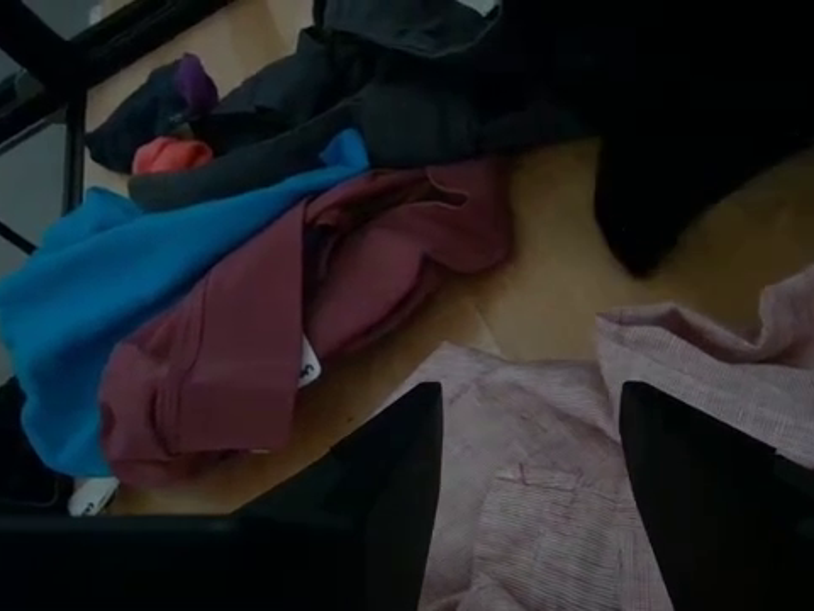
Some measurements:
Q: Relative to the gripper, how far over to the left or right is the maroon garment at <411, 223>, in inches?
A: 1.7 in to the left
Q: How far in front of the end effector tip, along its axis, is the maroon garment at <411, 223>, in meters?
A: approx. 0.172 m
